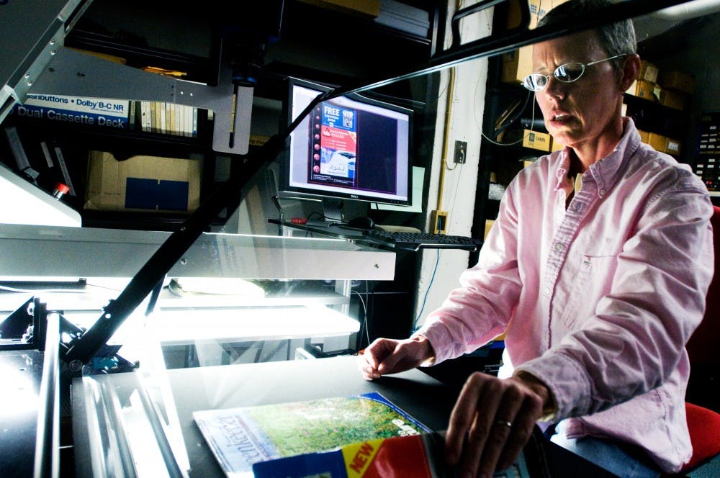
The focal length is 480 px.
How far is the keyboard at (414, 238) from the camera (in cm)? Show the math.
Opposite edges: (364, 236), (477, 247)
Physical size ~ 25.4 cm
Size in the image = sqrt((477 - 364)**2 + (247 - 236)**2) = 114 px
Distance = focal length * physical size / size in the image = 480 * 25.4 / 114 = 106.9 cm
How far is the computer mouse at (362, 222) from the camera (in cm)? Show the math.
Opposite edges: (347, 223), (374, 223)
Physical size ~ 7.0 cm
Size in the image = 374 - 347 = 27 px
Distance = focal length * physical size / size in the image = 480 * 7.0 / 27 = 124.4 cm
